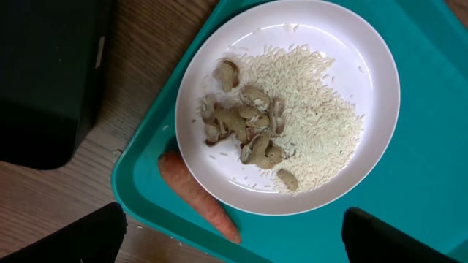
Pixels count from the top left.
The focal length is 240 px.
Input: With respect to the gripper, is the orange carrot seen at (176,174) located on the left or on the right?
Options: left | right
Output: left
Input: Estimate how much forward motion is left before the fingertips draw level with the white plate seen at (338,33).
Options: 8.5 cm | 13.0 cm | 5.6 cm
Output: 13.0 cm
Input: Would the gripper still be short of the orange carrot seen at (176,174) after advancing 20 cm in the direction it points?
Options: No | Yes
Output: No
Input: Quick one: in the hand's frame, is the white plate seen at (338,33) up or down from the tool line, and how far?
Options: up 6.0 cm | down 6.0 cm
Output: up 6.0 cm
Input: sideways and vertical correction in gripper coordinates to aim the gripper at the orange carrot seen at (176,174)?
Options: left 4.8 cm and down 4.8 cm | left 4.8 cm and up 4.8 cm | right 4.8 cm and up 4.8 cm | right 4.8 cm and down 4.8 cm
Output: left 4.8 cm and down 4.8 cm
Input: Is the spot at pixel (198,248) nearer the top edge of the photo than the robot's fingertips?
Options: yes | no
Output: no
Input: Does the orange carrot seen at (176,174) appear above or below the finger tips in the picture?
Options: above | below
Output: above
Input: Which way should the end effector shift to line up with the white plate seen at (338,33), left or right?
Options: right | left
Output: right
